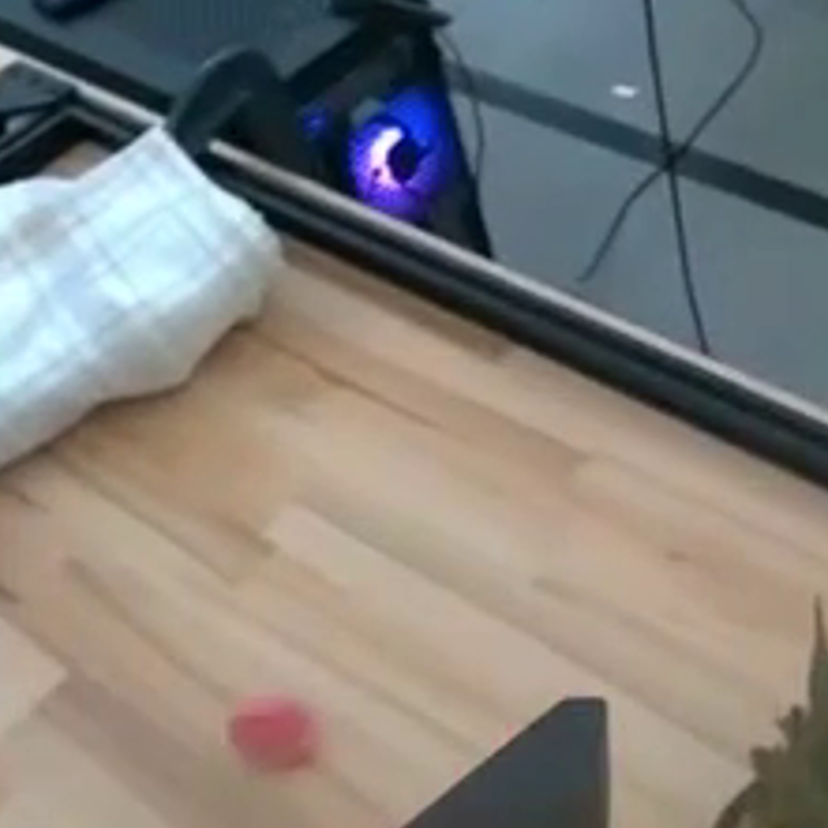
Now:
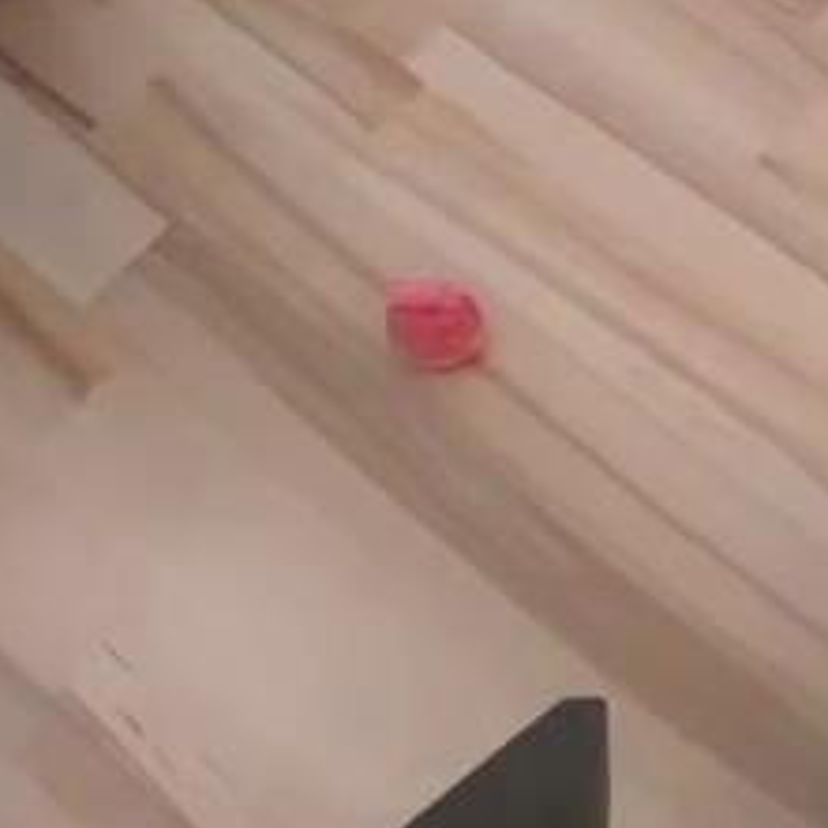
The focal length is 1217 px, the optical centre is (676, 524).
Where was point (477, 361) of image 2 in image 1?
[309, 760]
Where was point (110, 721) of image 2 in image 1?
out of view
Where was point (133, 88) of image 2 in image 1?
[50, 570]
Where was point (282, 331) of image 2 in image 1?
[152, 749]
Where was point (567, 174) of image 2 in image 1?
[384, 605]
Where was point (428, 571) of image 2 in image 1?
out of view
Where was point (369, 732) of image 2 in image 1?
out of view
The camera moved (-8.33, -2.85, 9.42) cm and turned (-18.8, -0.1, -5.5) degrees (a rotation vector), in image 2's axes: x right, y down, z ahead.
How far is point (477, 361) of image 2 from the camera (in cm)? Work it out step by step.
In image 1: (309, 760)
Lens distortion: small
Corrected for the turn = (309, 760) rotated by (18.8, 0.1, 5.5) degrees = (311, 321)
Parallax in x = 311 - 477 = -166 px
Pixels from centre = 311 - 676 = -365 px
Depth = (focal length * move right - pixels from centre * move ahead) / parallax = (1217 * (-8.33) - (-365) * 9.42) / (-166) = (-10137.61 - (-3438.3)) / (-166) = -6699.31 / (-166) = 40.4 cm
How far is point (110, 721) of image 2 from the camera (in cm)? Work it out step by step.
In image 1: out of view, so can't triangulate
Estimated depth ~ 36.1 cm
